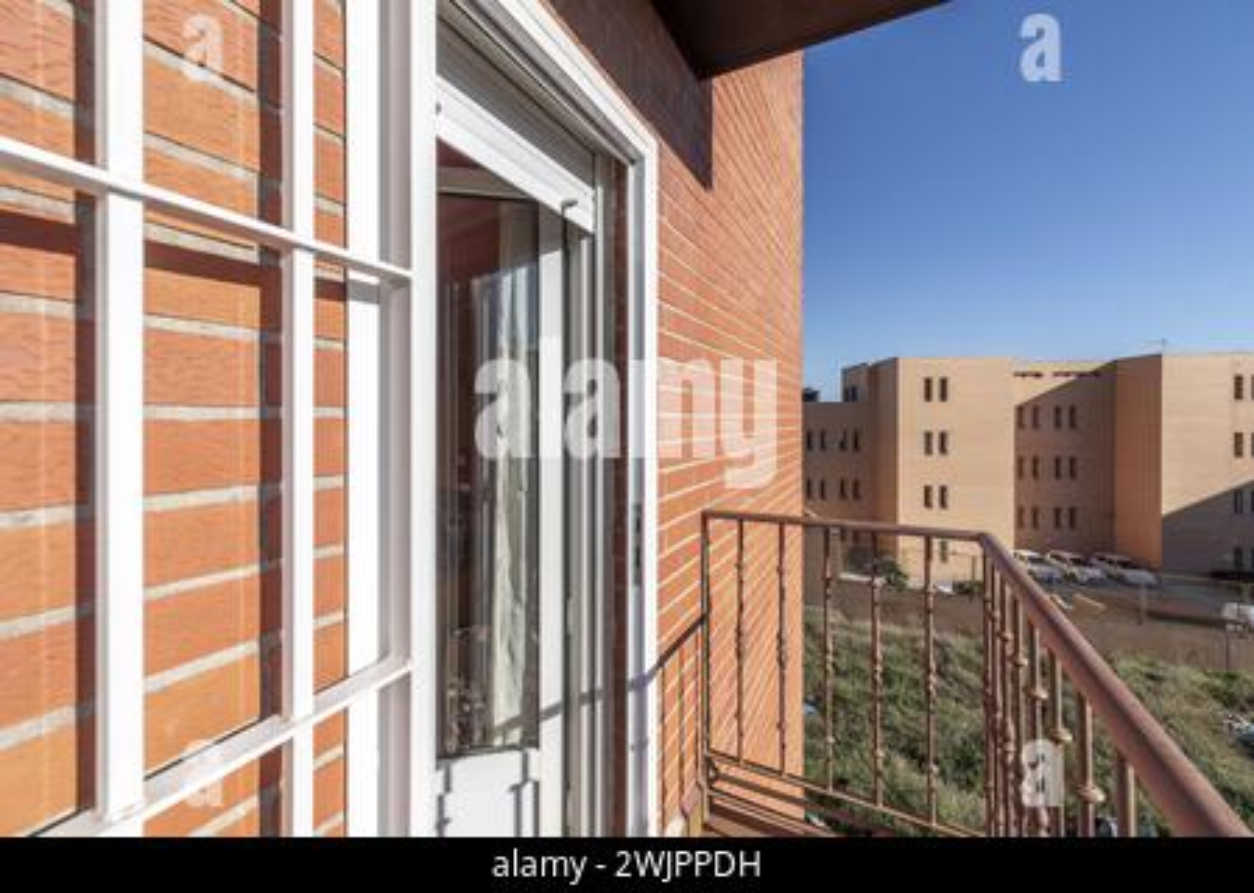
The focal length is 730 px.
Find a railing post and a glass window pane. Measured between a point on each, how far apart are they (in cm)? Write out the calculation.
Railing post: pixel (705, 673), depth ≈ 248.8 cm
Glass window pane: pixel (490, 475), depth ≈ 166.7 cm
Gap across the image ≈ 91.8 cm
Depth gap = 248.8 - 166.7 = 82.1 cm
Distance = sqrt(gap across the image^2 + depth gap^2) = sqrt(91.8^2 + 82.1^2) = 123.2 cm
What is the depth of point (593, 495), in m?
1.89
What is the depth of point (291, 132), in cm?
93.9
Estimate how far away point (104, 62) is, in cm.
77.6
